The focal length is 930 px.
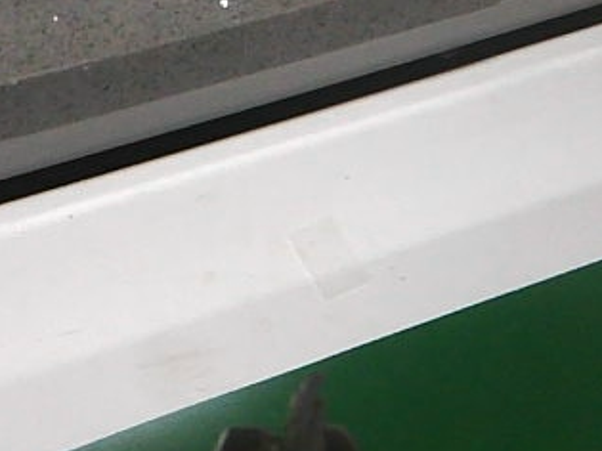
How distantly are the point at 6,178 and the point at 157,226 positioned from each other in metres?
0.090

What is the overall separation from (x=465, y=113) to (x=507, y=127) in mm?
27

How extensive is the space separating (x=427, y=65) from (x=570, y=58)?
0.313ft

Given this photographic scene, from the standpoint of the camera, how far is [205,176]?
55.0 centimetres

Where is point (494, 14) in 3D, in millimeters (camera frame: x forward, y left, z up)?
(605, -122, 133)

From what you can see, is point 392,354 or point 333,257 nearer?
point 392,354

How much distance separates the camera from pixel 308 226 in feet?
1.754

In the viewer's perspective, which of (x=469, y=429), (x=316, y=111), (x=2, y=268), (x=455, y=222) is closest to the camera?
(x=469, y=429)

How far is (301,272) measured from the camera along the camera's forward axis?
517 mm

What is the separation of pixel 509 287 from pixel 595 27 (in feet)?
0.728

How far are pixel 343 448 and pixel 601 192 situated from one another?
0.485 m

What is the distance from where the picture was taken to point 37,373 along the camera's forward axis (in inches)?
18.49

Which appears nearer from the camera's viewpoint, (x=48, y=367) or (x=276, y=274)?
(x=48, y=367)

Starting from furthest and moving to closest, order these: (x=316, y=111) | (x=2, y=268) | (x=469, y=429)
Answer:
(x=316, y=111)
(x=2, y=268)
(x=469, y=429)

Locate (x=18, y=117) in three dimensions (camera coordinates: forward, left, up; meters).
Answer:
(0.474, 0.142, 0.054)

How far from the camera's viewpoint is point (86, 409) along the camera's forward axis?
1.511 feet

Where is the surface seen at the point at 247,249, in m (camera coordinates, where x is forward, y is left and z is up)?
(0.522, 0.030, -0.013)

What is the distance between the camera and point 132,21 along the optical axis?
485 millimetres

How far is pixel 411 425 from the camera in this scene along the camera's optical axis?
0.395 m

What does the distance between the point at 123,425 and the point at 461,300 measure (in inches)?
7.60

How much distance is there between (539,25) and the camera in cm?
63.3

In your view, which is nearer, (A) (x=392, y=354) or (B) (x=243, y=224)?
(A) (x=392, y=354)

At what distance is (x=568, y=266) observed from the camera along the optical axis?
20.91 inches
